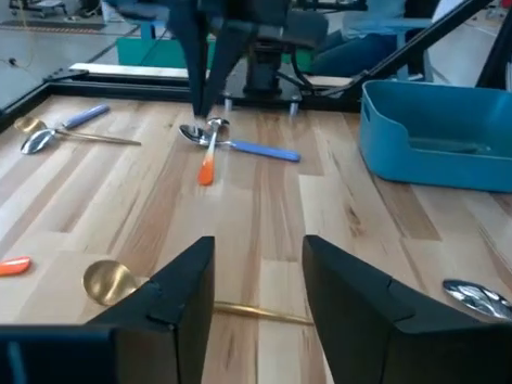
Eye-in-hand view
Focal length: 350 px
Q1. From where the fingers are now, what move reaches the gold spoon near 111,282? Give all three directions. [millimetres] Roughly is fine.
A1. 102 millimetres to the left; 102 millimetres down; 132 millimetres forward.

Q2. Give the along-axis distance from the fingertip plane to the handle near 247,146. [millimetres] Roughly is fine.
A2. Roughly 365 millimetres.

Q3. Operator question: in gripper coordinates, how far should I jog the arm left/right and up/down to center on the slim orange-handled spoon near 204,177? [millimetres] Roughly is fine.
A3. 41 millimetres to the left; 70 millimetres down.

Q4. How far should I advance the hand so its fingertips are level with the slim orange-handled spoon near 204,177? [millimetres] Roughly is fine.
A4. Roughly 296 millimetres.

